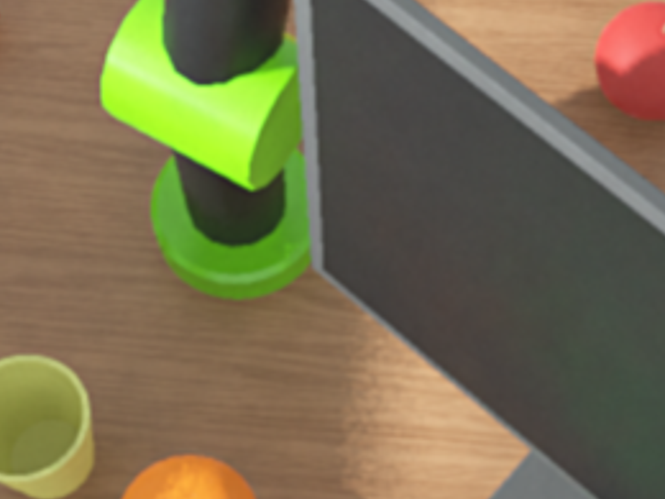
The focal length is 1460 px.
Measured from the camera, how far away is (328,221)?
29.61 inches

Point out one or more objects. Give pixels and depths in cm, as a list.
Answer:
- cup (26, 426): 91.2 cm

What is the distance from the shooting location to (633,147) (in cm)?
99.2

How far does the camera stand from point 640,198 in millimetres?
494

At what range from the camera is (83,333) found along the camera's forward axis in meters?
0.943

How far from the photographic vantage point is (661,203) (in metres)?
0.493

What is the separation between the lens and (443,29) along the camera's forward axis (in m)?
0.520

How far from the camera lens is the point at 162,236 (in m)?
0.932
